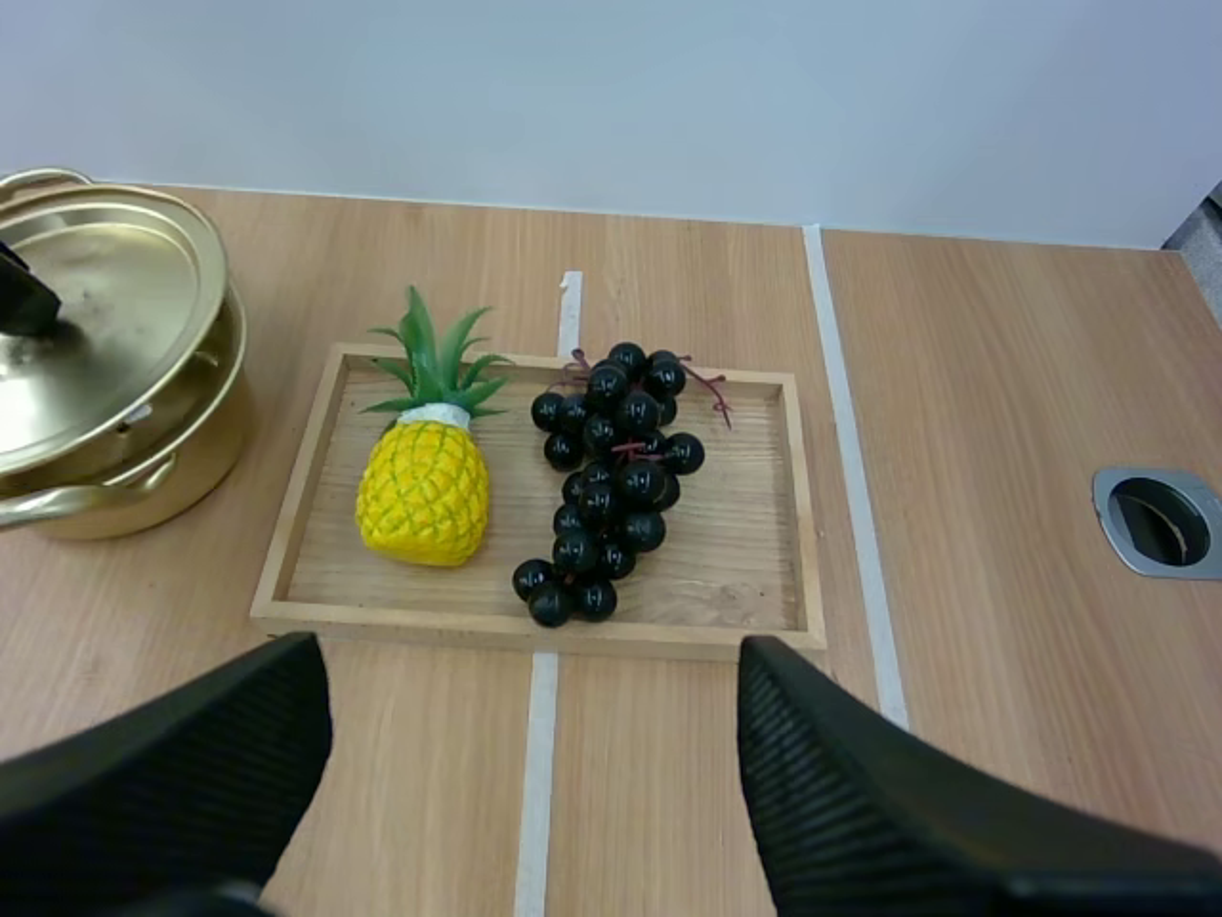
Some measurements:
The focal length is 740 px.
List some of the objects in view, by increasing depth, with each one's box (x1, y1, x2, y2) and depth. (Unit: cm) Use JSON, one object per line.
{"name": "gold metal pot", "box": [0, 170, 252, 539], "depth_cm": 31.0}
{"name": "yellow toy pineapple", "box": [355, 287, 510, 565], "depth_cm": 32.0}
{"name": "black grape bunch", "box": [512, 342, 729, 627], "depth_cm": 35.0}
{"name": "gold pot lid", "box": [0, 183, 227, 476], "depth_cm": 35.4}
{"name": "wooden tray", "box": [252, 344, 825, 659], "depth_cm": 37.5}

